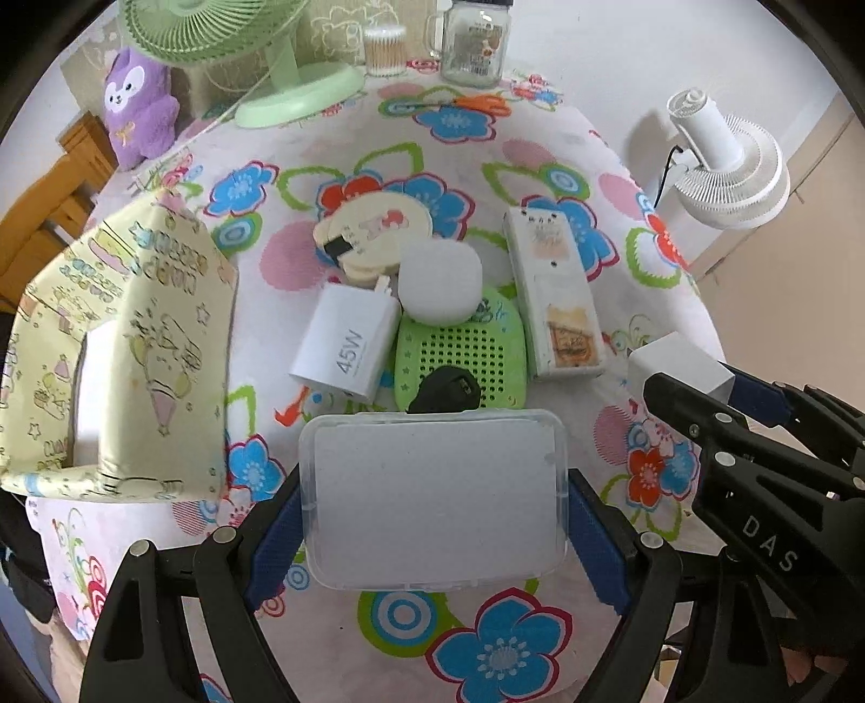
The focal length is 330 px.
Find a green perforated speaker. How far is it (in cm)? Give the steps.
Pixel: (487, 345)
Edge pixels: (396, 350), (526, 348)
Size in the image = sqrt((526 - 396)**2 + (350 - 348)**2) = 130 px
Physical size ~ 7.3 cm
Depth = focal length * physical size / size in the image = 330 * 7.3 / 130 = 18.5 cm
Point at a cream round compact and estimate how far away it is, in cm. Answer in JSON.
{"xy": [365, 235], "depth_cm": 20.4}
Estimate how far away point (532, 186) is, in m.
0.237
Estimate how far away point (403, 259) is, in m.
0.180
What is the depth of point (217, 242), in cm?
21.0
